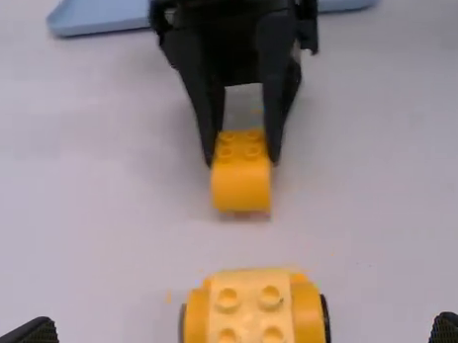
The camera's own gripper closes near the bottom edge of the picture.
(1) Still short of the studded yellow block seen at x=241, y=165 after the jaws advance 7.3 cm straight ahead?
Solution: yes
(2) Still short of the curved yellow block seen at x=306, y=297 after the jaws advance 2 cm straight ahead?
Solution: yes
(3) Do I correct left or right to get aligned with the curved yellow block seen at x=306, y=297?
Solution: right
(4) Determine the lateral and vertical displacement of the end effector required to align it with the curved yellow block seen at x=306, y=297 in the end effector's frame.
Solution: right by 2.5 cm and down by 3.0 cm
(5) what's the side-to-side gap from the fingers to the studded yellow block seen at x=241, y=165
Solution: left by 0.1 cm
